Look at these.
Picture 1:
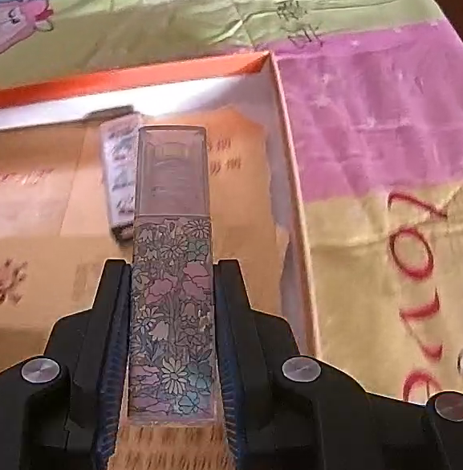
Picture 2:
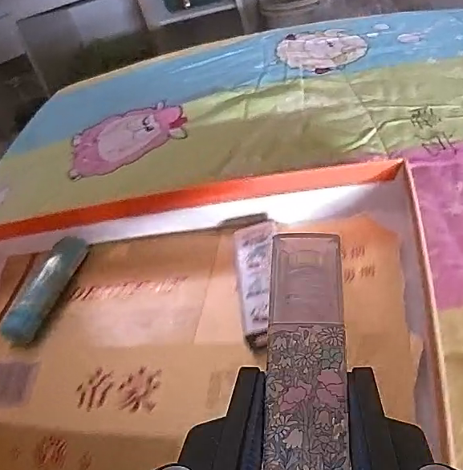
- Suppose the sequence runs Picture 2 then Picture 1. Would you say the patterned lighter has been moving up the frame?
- yes
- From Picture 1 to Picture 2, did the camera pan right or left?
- left
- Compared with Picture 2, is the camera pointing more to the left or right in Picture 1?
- right
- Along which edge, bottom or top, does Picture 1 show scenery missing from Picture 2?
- bottom
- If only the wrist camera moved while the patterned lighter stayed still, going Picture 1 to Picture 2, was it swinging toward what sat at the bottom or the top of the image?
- the top
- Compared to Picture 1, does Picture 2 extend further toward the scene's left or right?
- left
